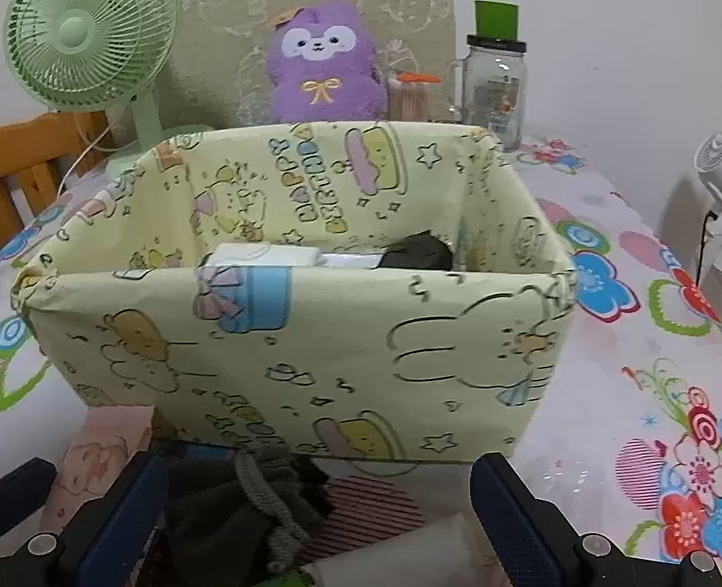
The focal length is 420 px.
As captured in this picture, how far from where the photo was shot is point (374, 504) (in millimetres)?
153

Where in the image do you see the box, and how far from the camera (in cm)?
(295,354), 12.2 cm

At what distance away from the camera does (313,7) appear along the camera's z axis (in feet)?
1.584

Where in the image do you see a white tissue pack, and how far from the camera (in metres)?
(404, 572), 0.117 metres

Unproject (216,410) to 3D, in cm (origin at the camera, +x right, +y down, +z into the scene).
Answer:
(-5.4, 4.3, 14.6)

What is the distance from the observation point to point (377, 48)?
0.529 meters

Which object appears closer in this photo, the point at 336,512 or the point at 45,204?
the point at 336,512

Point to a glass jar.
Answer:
(492,81)

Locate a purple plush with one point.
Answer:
(322, 64)

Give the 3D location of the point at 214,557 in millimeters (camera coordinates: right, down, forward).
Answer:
(-46, 84, 110)

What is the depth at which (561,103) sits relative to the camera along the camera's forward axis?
0.556 meters

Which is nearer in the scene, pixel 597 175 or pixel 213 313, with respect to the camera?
pixel 213 313

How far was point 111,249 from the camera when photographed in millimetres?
174

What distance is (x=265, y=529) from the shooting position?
11.5cm

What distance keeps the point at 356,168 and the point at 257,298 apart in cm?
14.8

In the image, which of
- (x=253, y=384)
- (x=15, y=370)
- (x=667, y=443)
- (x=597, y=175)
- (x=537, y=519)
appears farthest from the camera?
(x=597, y=175)

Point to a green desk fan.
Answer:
(90, 33)

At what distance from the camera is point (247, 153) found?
232mm

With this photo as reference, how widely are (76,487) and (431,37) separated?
2.061 feet

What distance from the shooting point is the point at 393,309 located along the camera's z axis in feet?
0.359

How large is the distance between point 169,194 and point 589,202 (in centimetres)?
37.2

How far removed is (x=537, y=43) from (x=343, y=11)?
0.923 feet
